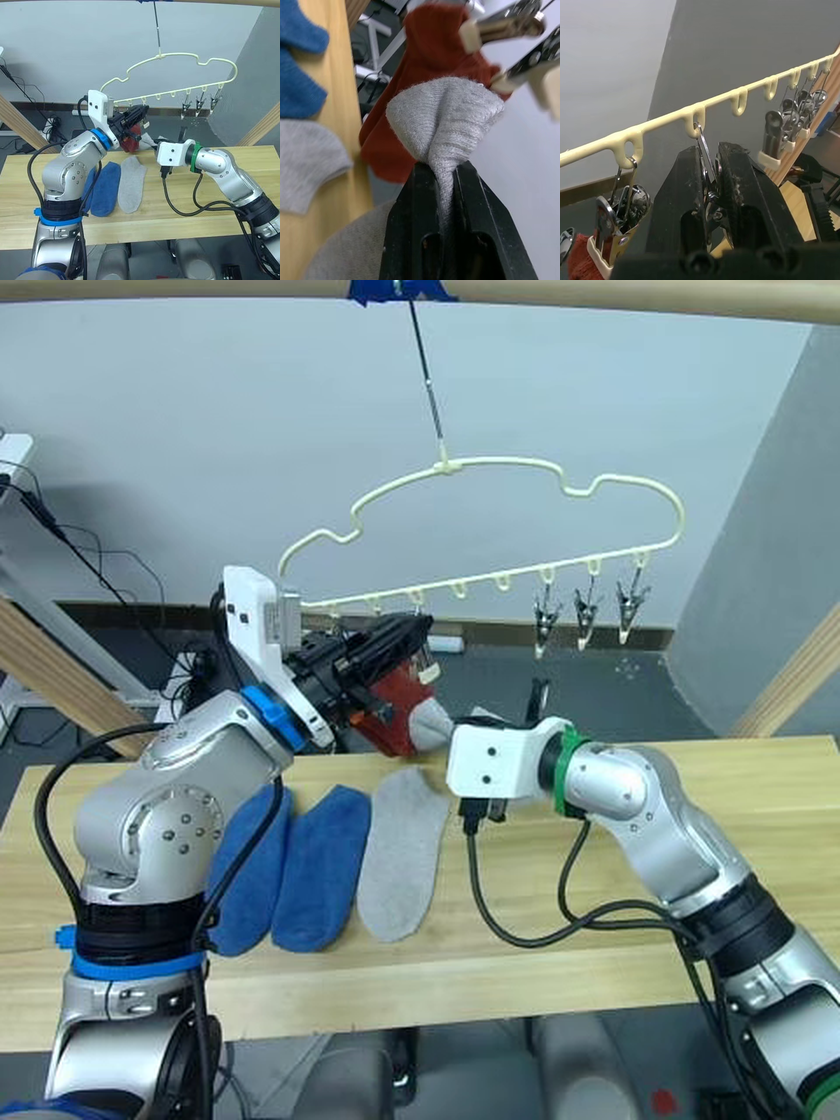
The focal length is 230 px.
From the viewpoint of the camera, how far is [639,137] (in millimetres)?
90

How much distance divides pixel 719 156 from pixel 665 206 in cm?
3.5

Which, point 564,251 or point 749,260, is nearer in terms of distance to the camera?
point 749,260

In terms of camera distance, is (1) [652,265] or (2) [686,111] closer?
(1) [652,265]

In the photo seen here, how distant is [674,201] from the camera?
67 millimetres

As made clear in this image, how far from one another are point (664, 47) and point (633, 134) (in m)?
0.89

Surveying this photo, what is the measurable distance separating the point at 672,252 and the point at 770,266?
0.02 m

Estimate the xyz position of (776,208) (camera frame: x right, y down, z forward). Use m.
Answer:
(0.022, 0.020, 0.066)

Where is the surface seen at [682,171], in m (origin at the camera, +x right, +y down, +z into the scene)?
(-0.006, 0.011, 0.079)

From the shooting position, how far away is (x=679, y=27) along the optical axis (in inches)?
32.85

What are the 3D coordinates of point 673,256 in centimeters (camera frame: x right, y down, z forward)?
(-0.6, 2.7, 5.3)

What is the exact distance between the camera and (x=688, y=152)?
0.09m

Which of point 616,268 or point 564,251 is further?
point 564,251

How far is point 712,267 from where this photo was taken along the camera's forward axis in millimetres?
50

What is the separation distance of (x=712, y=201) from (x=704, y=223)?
0.080 feet

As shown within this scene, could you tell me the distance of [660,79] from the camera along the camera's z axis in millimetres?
933

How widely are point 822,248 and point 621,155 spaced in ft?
0.23

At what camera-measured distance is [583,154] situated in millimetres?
80

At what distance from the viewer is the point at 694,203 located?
0.07m

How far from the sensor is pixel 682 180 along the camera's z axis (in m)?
0.07
